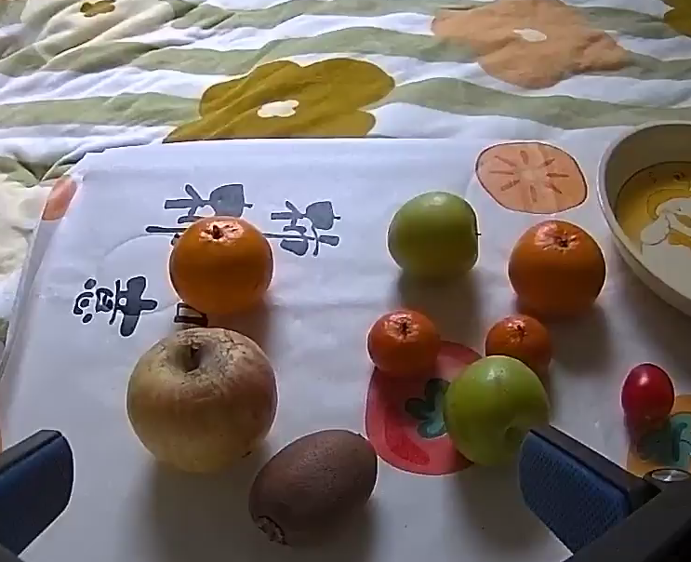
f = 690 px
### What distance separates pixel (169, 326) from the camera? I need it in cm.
approx. 40.3cm

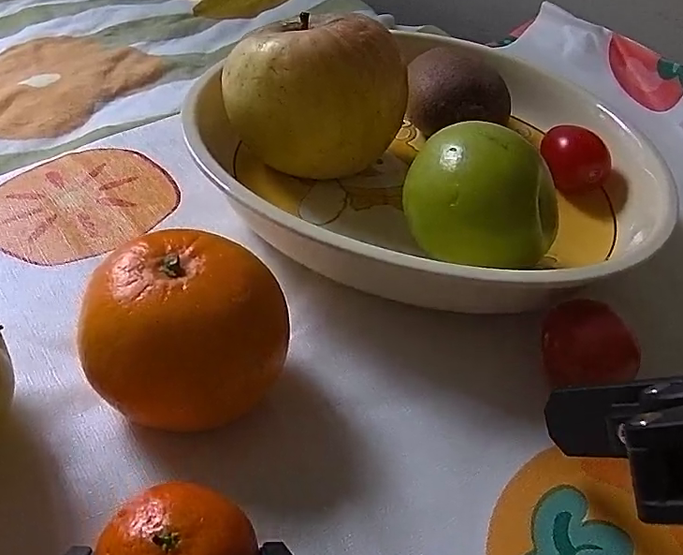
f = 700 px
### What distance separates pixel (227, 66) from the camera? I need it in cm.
approx. 25.5cm

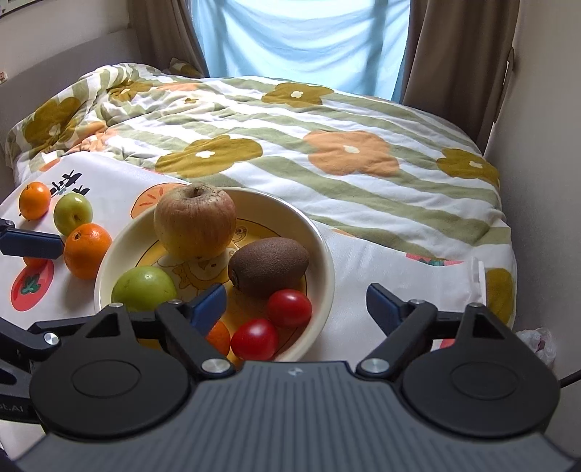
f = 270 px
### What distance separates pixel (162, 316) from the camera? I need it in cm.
approx. 7.8cm

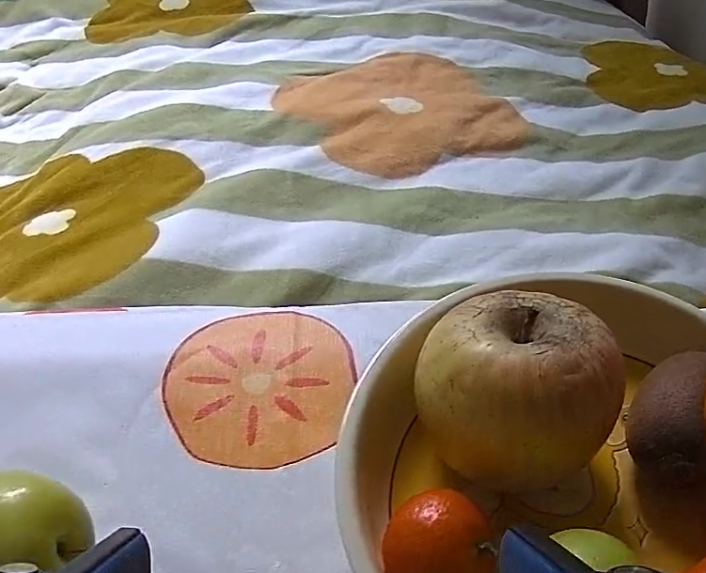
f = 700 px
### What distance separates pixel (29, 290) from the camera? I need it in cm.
approx. 56.1cm

